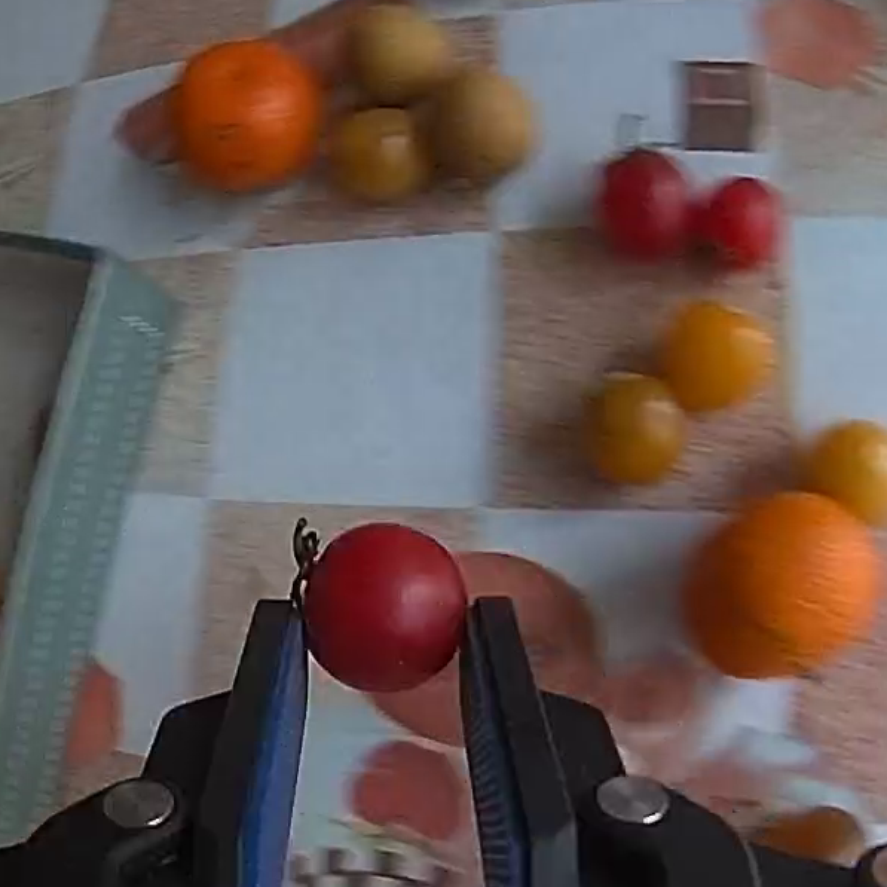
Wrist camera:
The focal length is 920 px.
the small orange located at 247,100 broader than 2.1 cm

Yes.

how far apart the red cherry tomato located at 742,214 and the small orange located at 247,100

About 11.3 cm apart.

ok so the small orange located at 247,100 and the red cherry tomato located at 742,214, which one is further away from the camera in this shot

The more distant is the small orange.

